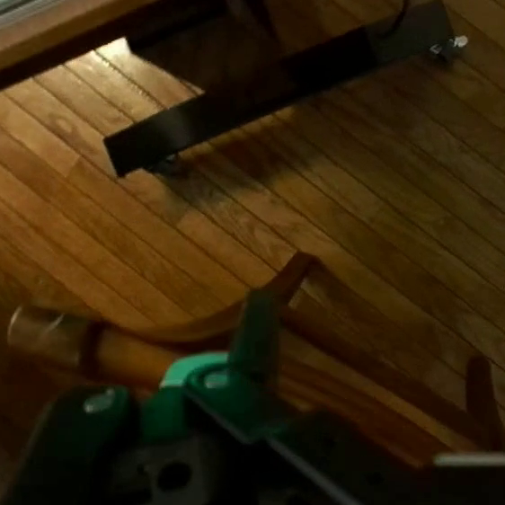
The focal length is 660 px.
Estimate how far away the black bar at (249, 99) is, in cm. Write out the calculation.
Actual size ≈ 63.7 cm
Edges: (110, 158), (447, 16)
Size in the image = √((447 − 110)² + (158 − 16)²) = 366 px
Depth = focal length × actual size / size in the image = 660 × 63.7 / 366 = 114.9 cm
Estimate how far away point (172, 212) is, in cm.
129.4
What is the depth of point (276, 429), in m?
0.094
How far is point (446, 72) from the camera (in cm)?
124.5
